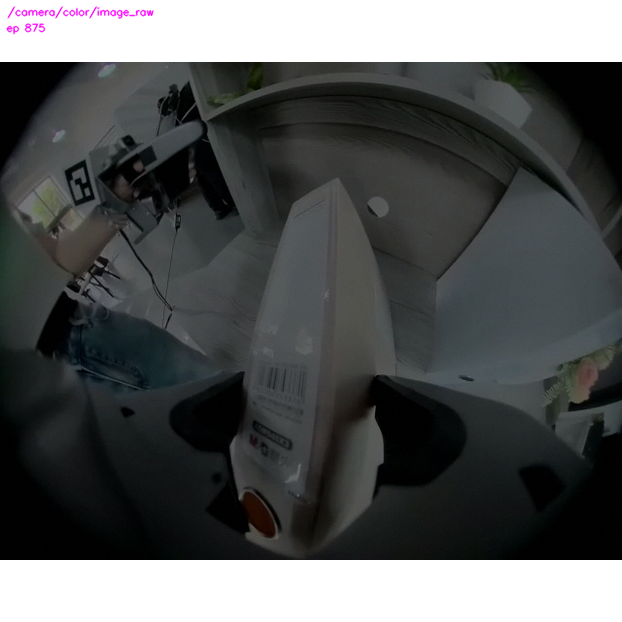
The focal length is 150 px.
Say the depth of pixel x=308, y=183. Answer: 31.1 cm
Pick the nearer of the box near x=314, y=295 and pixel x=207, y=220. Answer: the box near x=314, y=295
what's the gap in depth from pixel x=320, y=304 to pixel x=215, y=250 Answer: 126.6 cm
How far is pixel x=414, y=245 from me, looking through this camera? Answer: 30.5 cm
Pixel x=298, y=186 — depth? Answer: 32.9 cm
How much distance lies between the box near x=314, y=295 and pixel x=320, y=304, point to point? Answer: 0.6 cm
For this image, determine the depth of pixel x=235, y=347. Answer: 28.4 cm
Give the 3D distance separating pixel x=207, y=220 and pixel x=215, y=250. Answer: 78.8 cm
